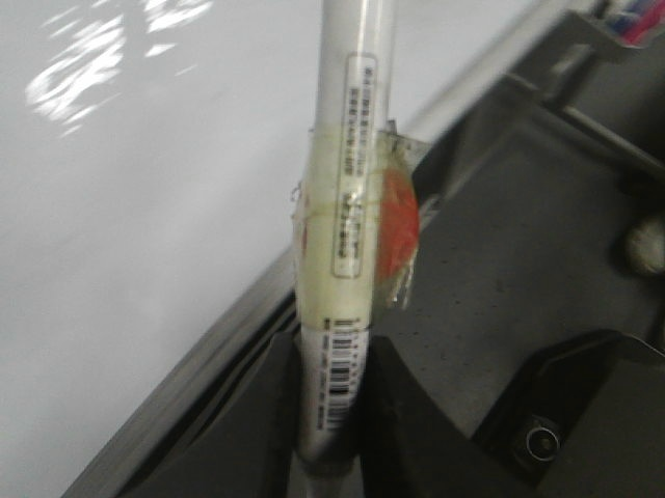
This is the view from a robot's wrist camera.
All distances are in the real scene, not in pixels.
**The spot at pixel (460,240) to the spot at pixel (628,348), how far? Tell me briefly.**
Best guess: 37.6cm.

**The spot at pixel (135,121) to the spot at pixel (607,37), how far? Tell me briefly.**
Best guess: 41.9cm.

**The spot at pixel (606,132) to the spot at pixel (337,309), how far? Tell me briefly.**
Best guess: 116.8cm.

